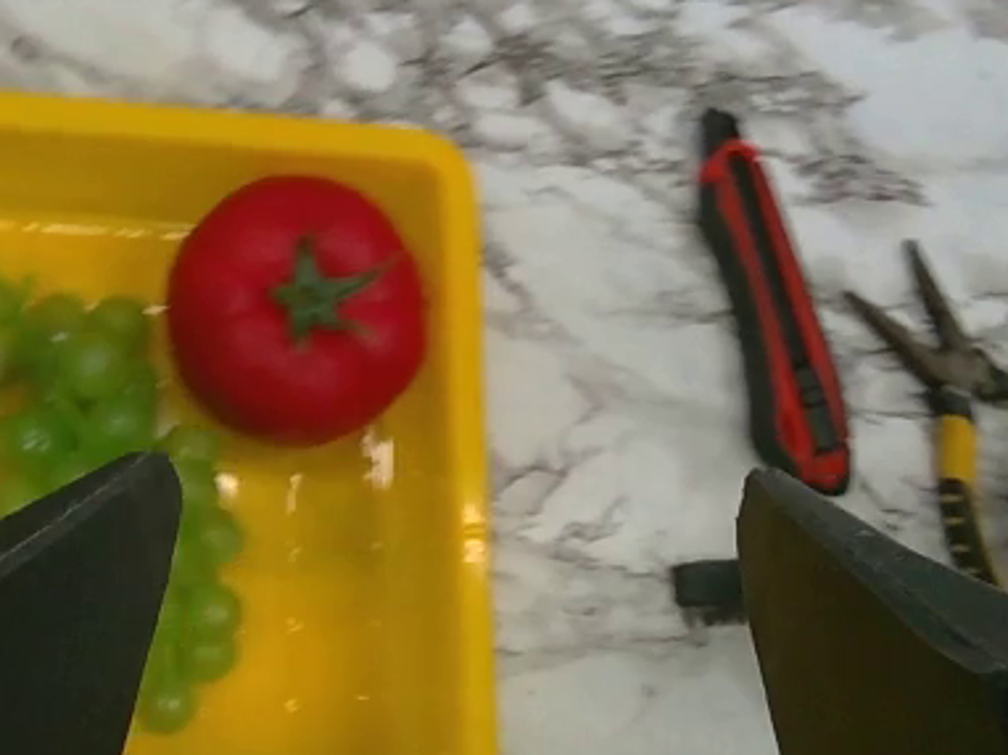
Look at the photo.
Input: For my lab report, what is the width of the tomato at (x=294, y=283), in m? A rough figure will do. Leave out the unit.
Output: 0.07
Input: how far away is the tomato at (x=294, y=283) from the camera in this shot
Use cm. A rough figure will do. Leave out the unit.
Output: 29
